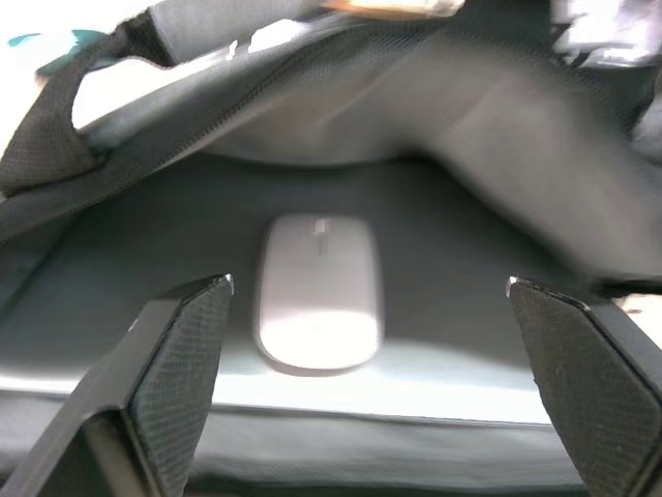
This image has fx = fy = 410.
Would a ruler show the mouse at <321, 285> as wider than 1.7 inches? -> Yes.
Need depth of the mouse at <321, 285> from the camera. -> About 8.3 inches.
